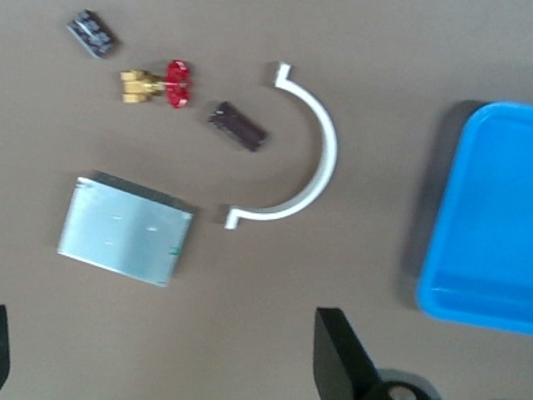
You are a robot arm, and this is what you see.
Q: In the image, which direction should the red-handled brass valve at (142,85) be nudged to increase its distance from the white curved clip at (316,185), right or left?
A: left
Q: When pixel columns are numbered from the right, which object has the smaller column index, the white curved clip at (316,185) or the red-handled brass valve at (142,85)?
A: the white curved clip
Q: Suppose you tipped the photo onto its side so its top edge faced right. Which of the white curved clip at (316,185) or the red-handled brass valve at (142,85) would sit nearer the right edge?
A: the red-handled brass valve
